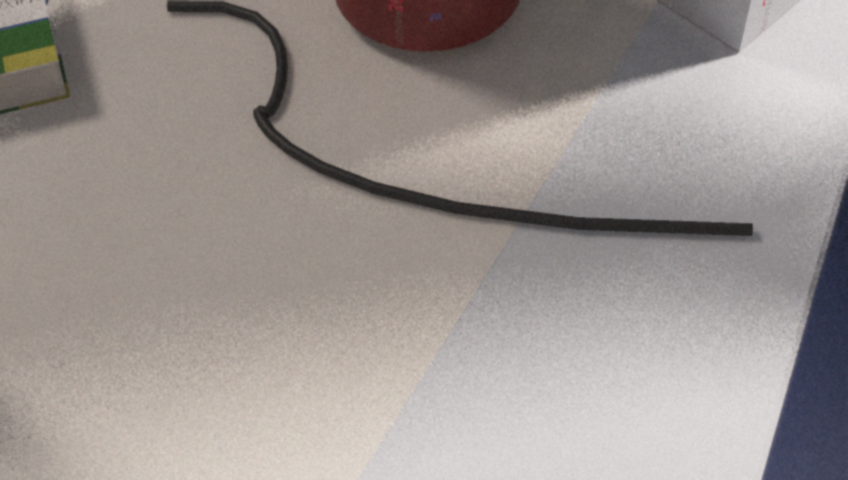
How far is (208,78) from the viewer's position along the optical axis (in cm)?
52.6

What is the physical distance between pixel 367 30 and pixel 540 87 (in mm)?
68

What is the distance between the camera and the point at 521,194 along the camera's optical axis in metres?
0.491

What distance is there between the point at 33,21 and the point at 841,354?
2.766 ft

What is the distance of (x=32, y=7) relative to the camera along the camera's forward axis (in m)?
0.521

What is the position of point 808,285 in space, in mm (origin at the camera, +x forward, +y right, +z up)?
(466, 127, -15)

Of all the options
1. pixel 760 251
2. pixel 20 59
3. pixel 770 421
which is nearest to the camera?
pixel 770 421

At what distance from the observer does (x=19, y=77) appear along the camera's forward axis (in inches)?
20.00

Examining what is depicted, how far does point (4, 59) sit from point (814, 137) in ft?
0.956

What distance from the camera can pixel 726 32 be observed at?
1.724ft

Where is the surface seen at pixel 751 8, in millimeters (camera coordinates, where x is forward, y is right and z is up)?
(510, 119, 84)

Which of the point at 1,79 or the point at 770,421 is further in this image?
the point at 1,79

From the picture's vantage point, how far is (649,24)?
538mm

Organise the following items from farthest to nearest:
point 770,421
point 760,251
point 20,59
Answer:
point 20,59, point 760,251, point 770,421

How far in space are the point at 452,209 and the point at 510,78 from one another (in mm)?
67

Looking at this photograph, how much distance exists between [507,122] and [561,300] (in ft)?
0.258

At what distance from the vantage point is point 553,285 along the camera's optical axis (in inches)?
18.44

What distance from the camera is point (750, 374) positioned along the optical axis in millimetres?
447

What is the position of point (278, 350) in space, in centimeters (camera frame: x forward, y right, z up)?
(45.6, -4.7, -3.6)

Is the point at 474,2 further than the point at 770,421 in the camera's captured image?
Yes

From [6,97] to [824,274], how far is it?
87.4 centimetres

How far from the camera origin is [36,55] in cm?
50.6
